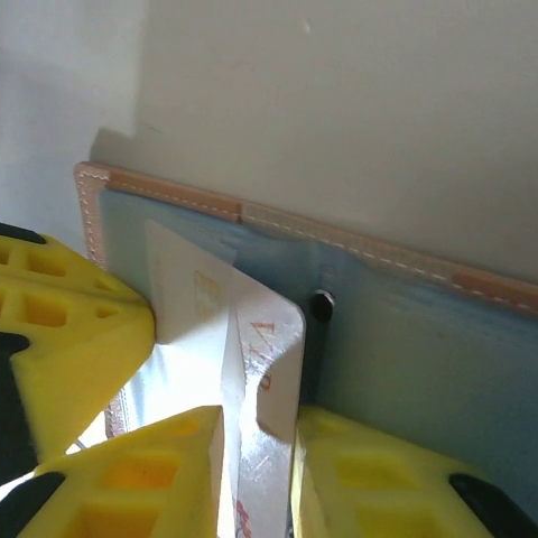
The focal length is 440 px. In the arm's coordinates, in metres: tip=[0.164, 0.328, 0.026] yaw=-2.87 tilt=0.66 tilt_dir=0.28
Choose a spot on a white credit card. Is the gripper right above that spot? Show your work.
White credit card: at (231, 335)
Going straight down, the gripper lands at: (256, 426)
Gap right in the picture ≈ -0.008 m
Gap up in the picture ≈ 0.020 m
Picture right, in the arm's axes = (cos(yaw), sin(yaw)) = (cos(-2.87), sin(-2.87)) = (-0.963, -0.268)
Picture up, in the arm's axes = (-sin(yaw), cos(yaw)) = (0.268, -0.963)
Move = gap right × picture right + gap up × picture up = -0.008 × (-0.963, -0.268) + 0.020 × (0.268, -0.963) = (0.013, -0.017) m
Goal = tip + move = (0.164, 0.328) + (0.013, -0.017) = (0.177, 0.311) m
Distance to move = √(0.013² + (-0.017)²) = 0.021 m
Lined up (within 0.02 m)? 0.021 ≥ 0.02, so no
